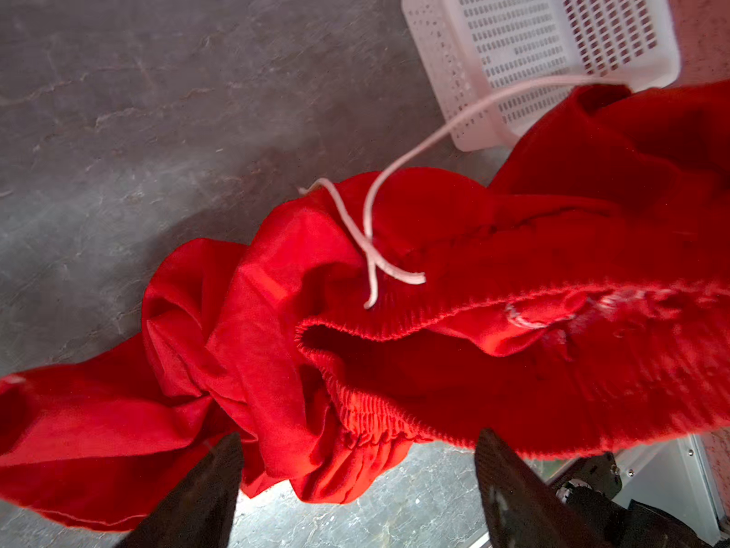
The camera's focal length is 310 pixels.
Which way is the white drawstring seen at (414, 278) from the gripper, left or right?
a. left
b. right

b

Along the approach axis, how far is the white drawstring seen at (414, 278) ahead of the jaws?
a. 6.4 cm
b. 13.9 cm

a

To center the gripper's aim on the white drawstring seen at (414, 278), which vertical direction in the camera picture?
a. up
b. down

a

